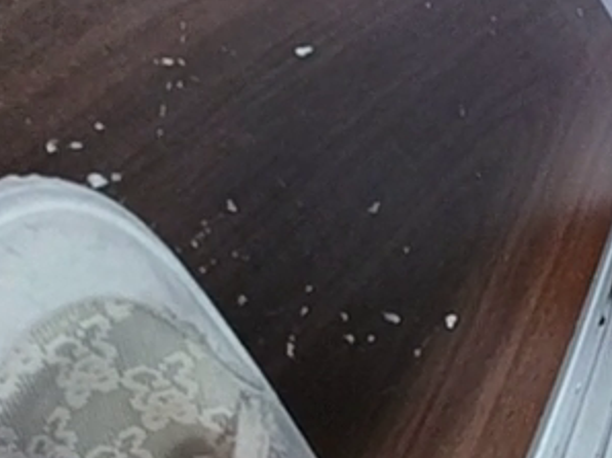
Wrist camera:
Report the depth value at point (245, 194). 21.6 cm
camera-to-point (465, 111) minus camera-to-point (424, 348)? 7.0 cm
depth of point (113, 298) 12.4 cm
whats closer to the camera point (202, 442) or point (226, 85) point (202, 442)
Quick one: depth of point (276, 109)? 23.7 cm
How far are point (276, 109) and point (202, 442) from each other? 13.2 cm
